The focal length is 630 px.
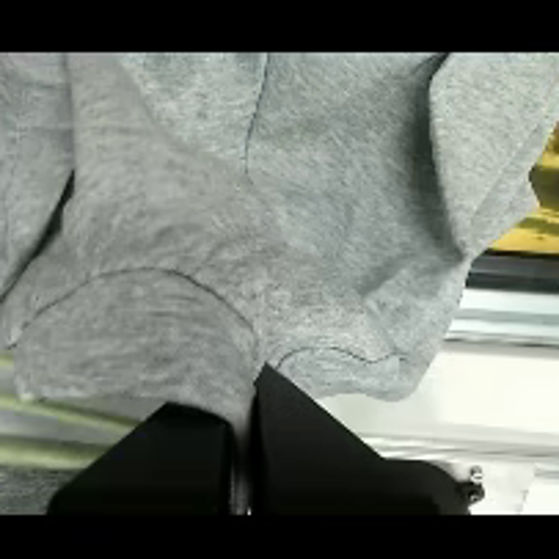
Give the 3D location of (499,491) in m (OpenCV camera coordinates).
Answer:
(0.164, 0.159, 0.477)

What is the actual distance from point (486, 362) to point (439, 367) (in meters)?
0.031

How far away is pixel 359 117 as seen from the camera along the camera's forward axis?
1.102ft

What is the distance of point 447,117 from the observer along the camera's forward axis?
0.321 meters

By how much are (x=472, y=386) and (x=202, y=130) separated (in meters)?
0.263

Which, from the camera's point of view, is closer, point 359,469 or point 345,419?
point 359,469

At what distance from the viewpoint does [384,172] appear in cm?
34.7

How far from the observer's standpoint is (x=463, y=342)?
0.433m

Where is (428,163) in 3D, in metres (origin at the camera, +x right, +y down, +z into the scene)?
(0.078, -0.061, 0.343)

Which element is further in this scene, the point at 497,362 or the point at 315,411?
the point at 497,362

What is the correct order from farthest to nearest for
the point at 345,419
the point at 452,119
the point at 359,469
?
1. the point at 345,419
2. the point at 452,119
3. the point at 359,469

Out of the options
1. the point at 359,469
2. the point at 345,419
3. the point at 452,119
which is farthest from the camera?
the point at 345,419

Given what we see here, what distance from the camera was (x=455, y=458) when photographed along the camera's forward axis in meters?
0.466

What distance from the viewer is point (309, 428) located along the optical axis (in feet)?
0.456

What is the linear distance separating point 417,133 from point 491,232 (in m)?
0.073

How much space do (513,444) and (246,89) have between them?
1.048ft

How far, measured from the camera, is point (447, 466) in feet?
1.534

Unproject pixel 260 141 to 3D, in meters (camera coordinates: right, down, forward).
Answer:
(-0.010, -0.072, 0.333)

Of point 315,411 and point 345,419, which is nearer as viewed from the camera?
point 315,411

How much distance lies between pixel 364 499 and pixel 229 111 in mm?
248

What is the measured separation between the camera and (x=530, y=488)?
477 millimetres

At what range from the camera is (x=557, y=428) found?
0.460 metres

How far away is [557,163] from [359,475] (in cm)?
32.3
